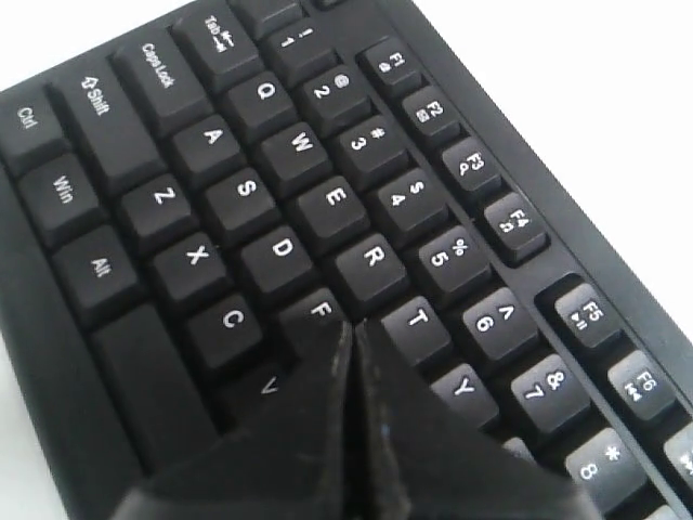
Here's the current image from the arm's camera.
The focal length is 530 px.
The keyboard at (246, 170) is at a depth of 14.0 cm.
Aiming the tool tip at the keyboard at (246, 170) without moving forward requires 2.7 cm left and 4.1 cm up.
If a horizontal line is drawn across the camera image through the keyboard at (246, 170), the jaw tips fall below it.
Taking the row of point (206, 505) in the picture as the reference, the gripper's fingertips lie above it.
